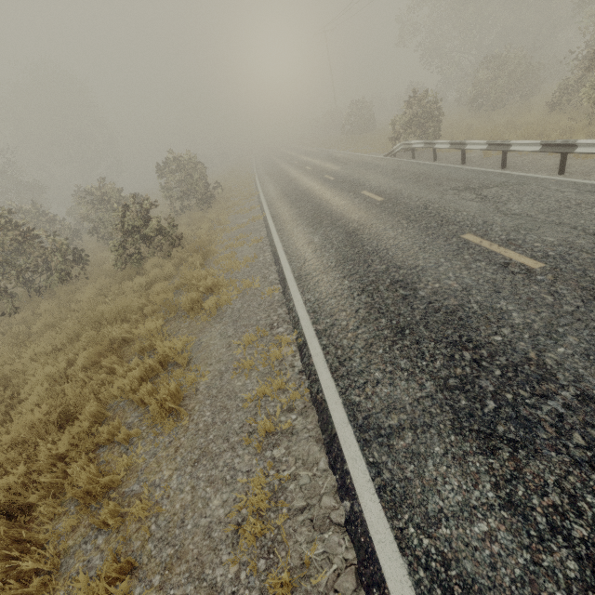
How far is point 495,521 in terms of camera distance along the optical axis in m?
2.23

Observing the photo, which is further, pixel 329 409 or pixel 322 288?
pixel 322 288

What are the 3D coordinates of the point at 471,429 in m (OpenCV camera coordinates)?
(1.66, 1.25, 2.83)

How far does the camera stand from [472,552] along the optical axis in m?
2.13

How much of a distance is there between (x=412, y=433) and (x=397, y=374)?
785mm

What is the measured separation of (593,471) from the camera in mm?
2287

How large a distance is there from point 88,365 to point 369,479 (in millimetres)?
5913

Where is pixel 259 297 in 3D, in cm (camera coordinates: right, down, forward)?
(-86, -1, 681)

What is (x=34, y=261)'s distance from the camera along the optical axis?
1034cm

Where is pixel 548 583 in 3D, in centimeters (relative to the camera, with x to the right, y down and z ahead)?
(160, 183, 190)

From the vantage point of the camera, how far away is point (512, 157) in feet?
35.0

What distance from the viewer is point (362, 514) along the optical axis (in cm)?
256

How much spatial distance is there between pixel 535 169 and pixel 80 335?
13951mm

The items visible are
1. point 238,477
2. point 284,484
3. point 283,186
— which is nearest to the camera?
point 284,484

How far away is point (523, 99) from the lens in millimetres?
19672

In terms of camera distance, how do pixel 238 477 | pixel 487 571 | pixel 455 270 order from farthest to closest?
pixel 455 270 > pixel 238 477 > pixel 487 571

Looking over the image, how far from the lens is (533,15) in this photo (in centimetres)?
2298

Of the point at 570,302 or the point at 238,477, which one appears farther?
the point at 570,302

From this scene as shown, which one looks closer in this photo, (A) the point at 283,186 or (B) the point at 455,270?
(B) the point at 455,270

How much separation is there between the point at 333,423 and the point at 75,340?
7.31m

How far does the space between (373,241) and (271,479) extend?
549cm
